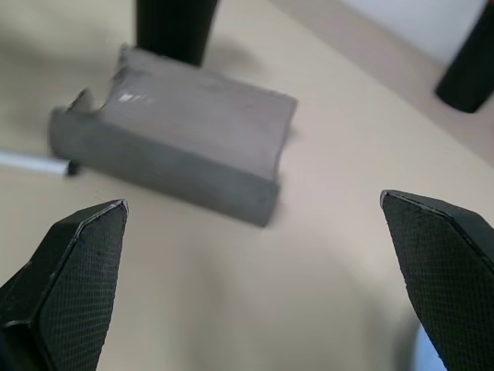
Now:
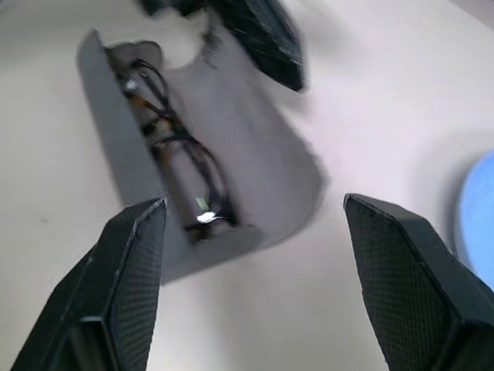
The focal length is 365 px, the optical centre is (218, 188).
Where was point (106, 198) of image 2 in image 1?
hidden
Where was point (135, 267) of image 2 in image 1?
on the gripper
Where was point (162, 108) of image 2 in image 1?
moved
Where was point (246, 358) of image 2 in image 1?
out of view
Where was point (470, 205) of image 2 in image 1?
hidden
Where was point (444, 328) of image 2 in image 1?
on the gripper
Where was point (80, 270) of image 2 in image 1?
on the gripper
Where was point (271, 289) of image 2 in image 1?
out of view
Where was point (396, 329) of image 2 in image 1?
on the gripper
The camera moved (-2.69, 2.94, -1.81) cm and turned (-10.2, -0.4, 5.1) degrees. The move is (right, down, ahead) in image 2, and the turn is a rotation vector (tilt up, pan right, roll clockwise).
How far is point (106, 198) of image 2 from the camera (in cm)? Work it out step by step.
Same point in image 1: hidden, so can't triangulate
Estimated depth: about 19.9 cm
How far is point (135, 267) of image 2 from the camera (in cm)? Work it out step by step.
Same point in image 1: it moves with the camera, so can't triangulate
Estimated depth: about 7.2 cm
